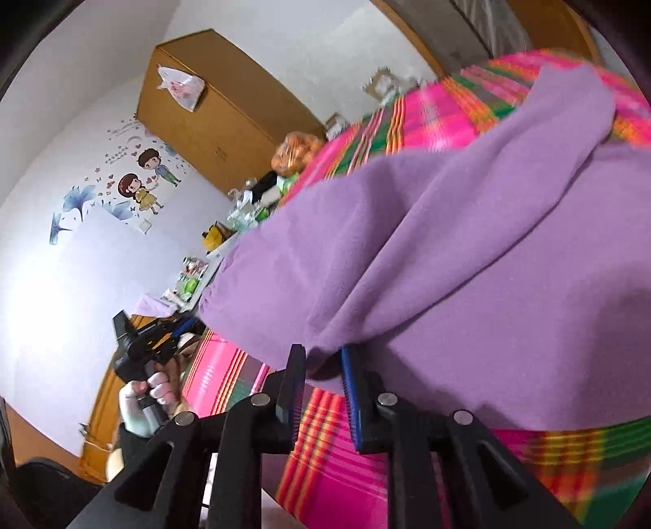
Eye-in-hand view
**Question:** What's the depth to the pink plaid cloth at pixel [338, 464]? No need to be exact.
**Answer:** The camera is 0.11 m from the pink plaid cloth at pixel [338, 464].

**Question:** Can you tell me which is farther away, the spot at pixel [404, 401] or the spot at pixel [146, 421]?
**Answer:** Probably the spot at pixel [146, 421].

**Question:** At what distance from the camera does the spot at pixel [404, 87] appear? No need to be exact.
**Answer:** Somewhere near 1.01 m.

